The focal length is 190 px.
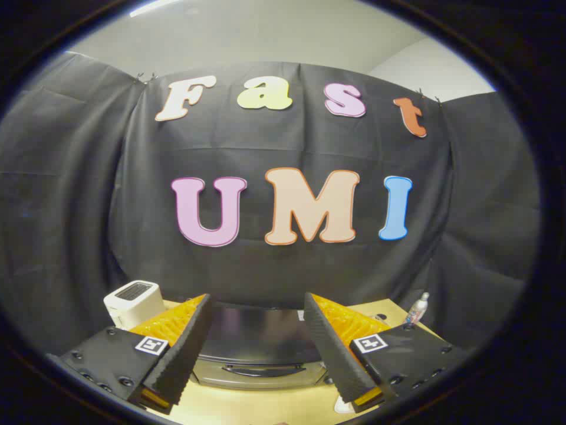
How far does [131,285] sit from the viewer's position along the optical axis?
1.614 ft

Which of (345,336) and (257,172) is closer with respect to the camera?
(345,336)

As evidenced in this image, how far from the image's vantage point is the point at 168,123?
66.9cm

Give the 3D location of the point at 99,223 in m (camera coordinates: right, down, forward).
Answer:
(-0.826, 0.045, 0.576)

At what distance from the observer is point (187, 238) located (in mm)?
696

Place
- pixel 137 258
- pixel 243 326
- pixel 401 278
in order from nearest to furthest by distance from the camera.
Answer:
1. pixel 243 326
2. pixel 137 258
3. pixel 401 278

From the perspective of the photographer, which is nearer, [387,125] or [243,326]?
[243,326]

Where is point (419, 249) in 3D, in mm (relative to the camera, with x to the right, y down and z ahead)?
(692, 201, 773)

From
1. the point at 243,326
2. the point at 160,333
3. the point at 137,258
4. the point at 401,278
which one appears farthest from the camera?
the point at 401,278

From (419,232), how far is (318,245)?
53.3cm

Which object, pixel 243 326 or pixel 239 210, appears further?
pixel 239 210

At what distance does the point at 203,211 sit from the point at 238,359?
59.9cm

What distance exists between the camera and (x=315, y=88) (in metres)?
0.704

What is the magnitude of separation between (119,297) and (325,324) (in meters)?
0.653

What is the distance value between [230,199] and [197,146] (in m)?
0.294

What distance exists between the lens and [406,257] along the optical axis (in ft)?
2.516

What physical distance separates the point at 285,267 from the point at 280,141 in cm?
56.0

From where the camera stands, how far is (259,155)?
2.303ft

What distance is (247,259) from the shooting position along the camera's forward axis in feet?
2.346

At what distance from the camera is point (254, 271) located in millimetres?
719

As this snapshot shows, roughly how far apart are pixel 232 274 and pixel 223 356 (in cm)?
47.1

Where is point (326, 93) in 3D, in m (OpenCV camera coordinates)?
(0.218, -0.624, 0.709)

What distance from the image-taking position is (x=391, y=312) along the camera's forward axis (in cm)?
65.6
